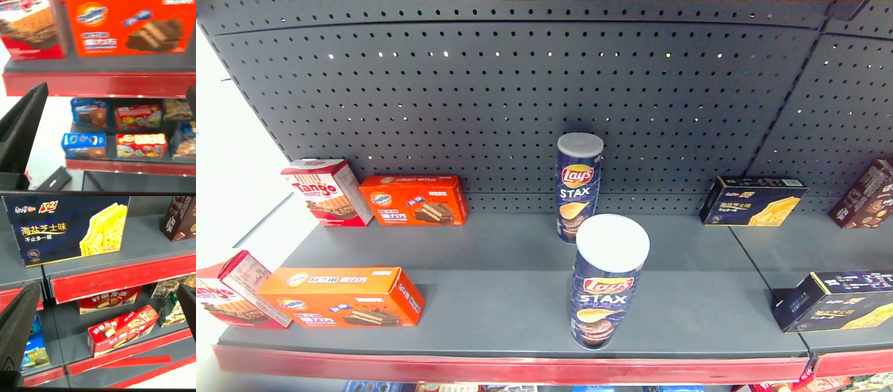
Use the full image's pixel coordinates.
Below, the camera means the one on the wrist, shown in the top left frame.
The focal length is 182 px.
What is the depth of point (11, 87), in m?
0.30
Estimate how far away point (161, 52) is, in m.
0.28
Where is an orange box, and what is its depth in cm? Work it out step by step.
Location: (133, 27)
Opposite edges: (71, 28), (193, 28)
Size in the image = 193 − 71 = 122 px
Real size ≈ 16.7 cm
Depth = focal length × real size / size in the image = 182 × 16.7 / 122 = 24.9 cm
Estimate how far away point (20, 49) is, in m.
0.28
